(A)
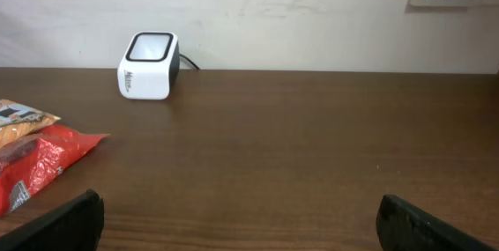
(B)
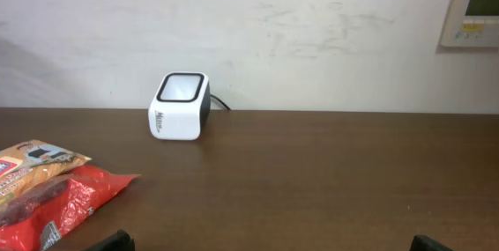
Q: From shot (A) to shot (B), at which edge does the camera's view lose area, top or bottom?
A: Bottom
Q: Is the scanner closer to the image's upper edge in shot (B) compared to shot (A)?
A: No
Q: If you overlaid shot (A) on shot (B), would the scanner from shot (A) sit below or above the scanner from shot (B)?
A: Above
